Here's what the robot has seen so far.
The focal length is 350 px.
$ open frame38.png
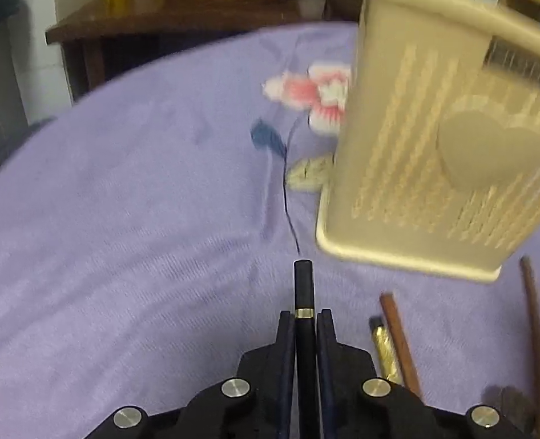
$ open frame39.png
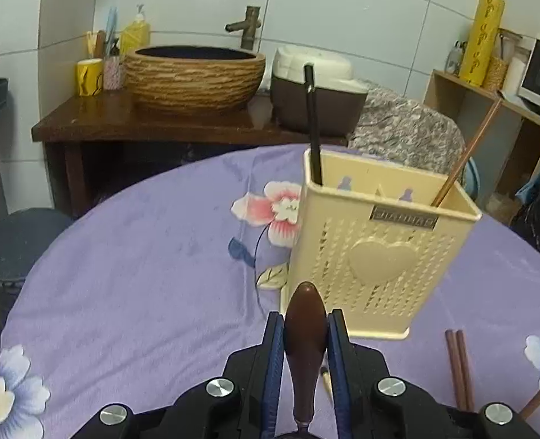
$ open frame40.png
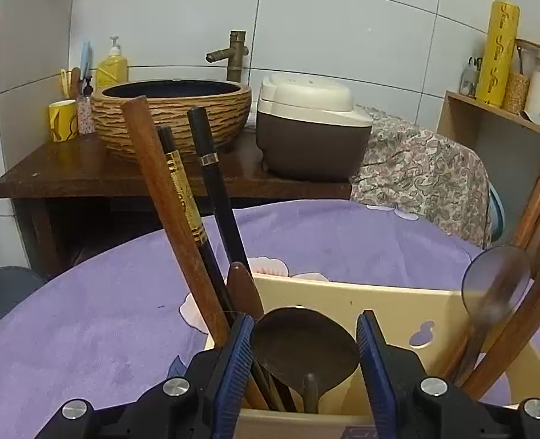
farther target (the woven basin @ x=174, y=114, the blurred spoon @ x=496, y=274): woven basin
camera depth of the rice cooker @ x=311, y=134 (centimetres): 61.2
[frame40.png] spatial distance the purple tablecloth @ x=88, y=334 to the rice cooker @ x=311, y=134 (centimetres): 48.2
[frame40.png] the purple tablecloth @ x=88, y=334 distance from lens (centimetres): 28.9
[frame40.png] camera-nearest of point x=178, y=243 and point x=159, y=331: point x=178, y=243
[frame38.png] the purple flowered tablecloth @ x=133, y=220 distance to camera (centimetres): 21.7
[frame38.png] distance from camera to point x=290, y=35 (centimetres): 42.1
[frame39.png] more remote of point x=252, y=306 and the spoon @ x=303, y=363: point x=252, y=306
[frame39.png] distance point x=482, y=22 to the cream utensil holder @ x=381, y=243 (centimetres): 116.7
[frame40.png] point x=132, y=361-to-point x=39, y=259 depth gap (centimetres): 52.5
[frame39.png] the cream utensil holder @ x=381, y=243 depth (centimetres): 25.4
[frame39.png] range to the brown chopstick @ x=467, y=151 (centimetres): 27.7
